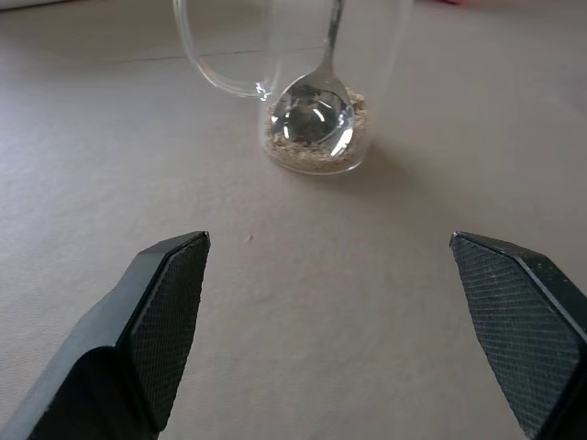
depth of the surface at <152, 371>
A: 65 mm
B: 141 mm
Answer: A
How much distance separates the camera from the surface at <288, 122>?
A: 95 mm
B: 45 mm
C: 21 mm
D: 205 mm
Answer: D
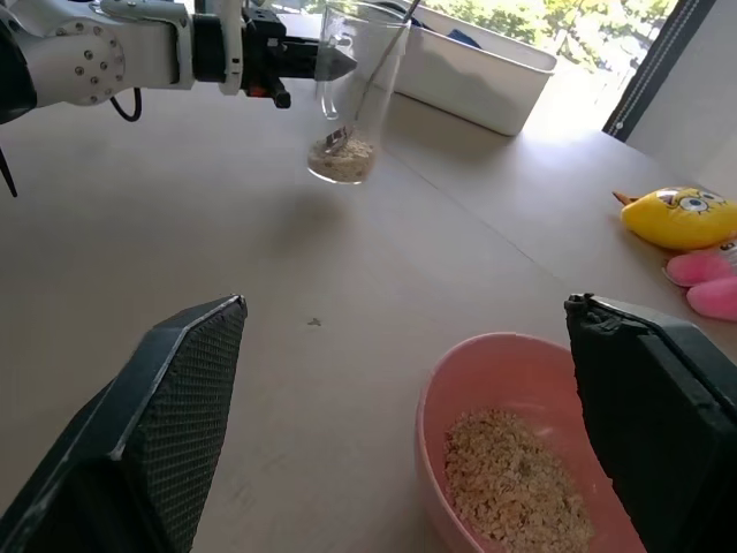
depth of the surface at <362, 378>
A: 262 mm
B: 69 mm
C: 509 mm
D: 135 mm
Answer: A
How much distance separates the camera from the surface at <342, 327>?
A: 290 mm
B: 518 mm
Answer: A
